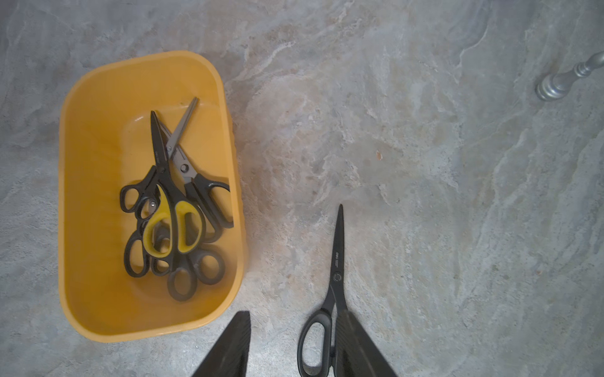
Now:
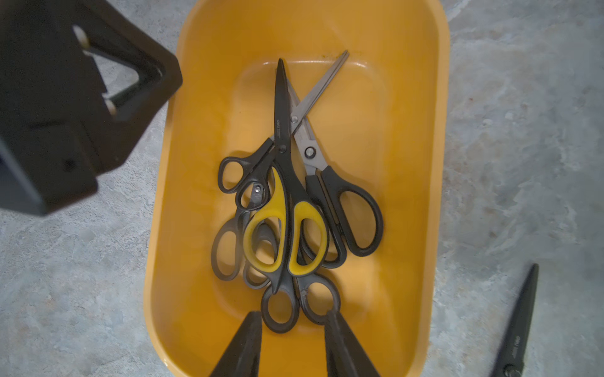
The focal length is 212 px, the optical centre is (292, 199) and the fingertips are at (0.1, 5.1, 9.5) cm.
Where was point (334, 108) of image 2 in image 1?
[198, 134]
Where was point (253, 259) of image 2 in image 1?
[154, 252]
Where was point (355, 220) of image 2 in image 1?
[223, 205]
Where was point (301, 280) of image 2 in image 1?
[192, 256]
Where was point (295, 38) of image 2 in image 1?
[160, 95]
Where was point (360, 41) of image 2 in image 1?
[202, 89]
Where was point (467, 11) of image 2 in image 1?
[276, 59]
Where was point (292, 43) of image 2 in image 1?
[159, 99]
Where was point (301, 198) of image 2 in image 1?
[180, 199]
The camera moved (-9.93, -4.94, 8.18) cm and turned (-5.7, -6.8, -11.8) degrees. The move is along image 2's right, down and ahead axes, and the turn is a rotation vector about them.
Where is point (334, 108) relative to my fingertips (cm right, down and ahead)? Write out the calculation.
Same point in image 1: (198, 134)
Lens distortion: small
Corrected for the turn = (198, 134) rotated by (5.7, 6.8, 11.8) degrees = (241, 98)
Shift in x = 241 − 334 = -93 px
Pixels from centre = 241 − 292 = -51 px
Depth = (focal length × move right − pixels from centre × move ahead) ÷ shift = (212 × (-9.93) − (-51) × 8.18) ÷ (-93) = (-2105.16 − (-417.18)) ÷ (-93) = -1687.98 ÷ (-93) = 18.2 cm
Right of the camera ≈ 3.6 cm
Down from the camera ≈ -7.3 cm
From the fingertips = (right, down, depth) − fingertips = (3.6, -7.3, 18.2) − (0.1, 5.1, 9.5) = (3.5, -12.4, 8.7) cm
Between the fingers? no
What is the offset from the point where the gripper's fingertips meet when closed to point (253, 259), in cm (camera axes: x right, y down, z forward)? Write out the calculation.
Same point in image 1: (154, 252)
Lens distortion: small
Corrected for the turn = (154, 252) rotated by (5.7, 6.8, 11.8) degrees = (184, 203)
Shift in x = 184 − 253 = -69 px
Pixels from centre = 184 − 292 = -108 px
Depth = (focal length × move right − pixels from centre × move ahead) ÷ shift = (212 × (-9.93) − (-108) × 8.18) ÷ (-69) = (-2105.16 − (-883.44)) ÷ (-69) = -1221.72 ÷ (-69) = 17.7 cm
Right of the camera ≈ -3.3 cm
Down from the camera ≈ 4.7 cm
From the fingertips = (right, down, depth) − fingertips = (-3.3, 4.7, 17.7) − (0.1, 5.1, 9.5) = (-3.4, -0.4, 8.2) cm
Between the fingers? no
